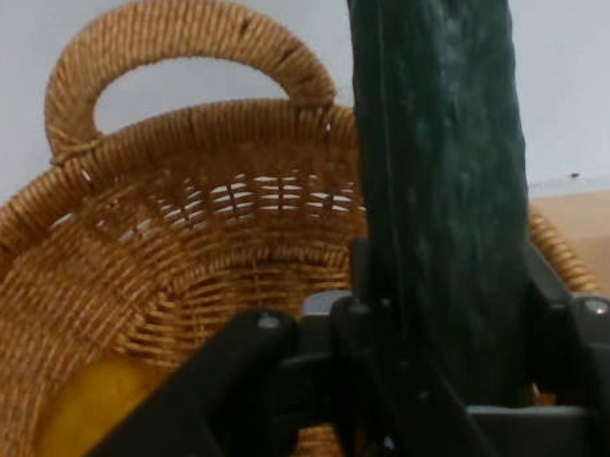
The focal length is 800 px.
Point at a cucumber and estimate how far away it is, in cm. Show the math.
Pixel: (436, 114)
Edges: (356, 121), (517, 104)
Span in pixels = √((517 − 356)² + (121 − 104)²) = 162 px
True span ≈ 2.9 cm
Depth = focal length × true span / span in pixels = 800 × 2.9 / 162 = 14.3 cm
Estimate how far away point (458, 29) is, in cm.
13.6
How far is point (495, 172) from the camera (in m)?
0.139
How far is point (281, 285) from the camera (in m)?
0.344
